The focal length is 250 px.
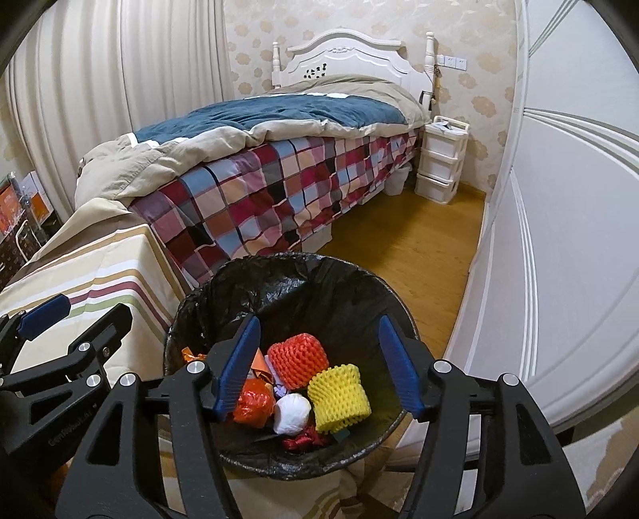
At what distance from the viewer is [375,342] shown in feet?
0.878

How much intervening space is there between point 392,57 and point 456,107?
0.610 meters

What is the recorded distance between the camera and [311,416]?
0.262 meters

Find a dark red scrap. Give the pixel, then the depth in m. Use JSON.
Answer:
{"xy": [304, 441], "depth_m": 0.226}

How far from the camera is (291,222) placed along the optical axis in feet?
2.467

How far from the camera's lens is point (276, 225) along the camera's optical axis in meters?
0.700

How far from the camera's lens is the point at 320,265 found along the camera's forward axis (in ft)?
1.062

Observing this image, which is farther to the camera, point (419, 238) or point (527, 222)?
point (419, 238)

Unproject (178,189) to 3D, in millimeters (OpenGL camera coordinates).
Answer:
(-291, 139, -432)

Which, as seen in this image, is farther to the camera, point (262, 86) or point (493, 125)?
point (262, 86)

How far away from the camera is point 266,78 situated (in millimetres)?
2019

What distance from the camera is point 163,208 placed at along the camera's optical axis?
41.2cm

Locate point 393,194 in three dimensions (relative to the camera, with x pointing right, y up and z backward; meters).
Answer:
(0.492, 0.427, -1.590)

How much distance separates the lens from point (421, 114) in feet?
4.242

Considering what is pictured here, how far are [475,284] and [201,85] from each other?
8.195ft

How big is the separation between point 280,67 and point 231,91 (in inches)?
21.45

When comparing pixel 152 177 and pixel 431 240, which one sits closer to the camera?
pixel 152 177

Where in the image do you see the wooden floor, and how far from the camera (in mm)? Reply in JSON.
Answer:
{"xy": [407, 248], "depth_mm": 1221}

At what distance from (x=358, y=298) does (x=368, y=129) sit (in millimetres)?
803
